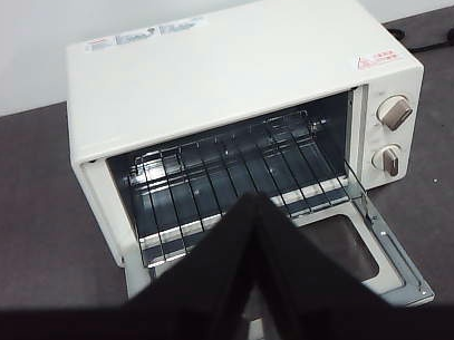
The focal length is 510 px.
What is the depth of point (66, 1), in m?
0.767
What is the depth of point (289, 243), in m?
0.099
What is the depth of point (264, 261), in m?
0.103
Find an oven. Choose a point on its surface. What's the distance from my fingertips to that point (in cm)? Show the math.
Where the fingertips would meet: at (257, 229), depth ≈ 12.3 cm
Oven: at (235, 78), depth ≈ 52.6 cm
Forward = object depth - fingertip depth = 52.6 - 12.3 = 40.3 cm
Right of the fingertips ≈ -2.0 cm
Down from the fingertips ≈ -6.1 cm
Straight-line distance = sqrt(forward^2 + right^2 + down^2) = sqrt(40.3^2 + (-2.0)^2 + (-6.1)^2) = 40.8 cm
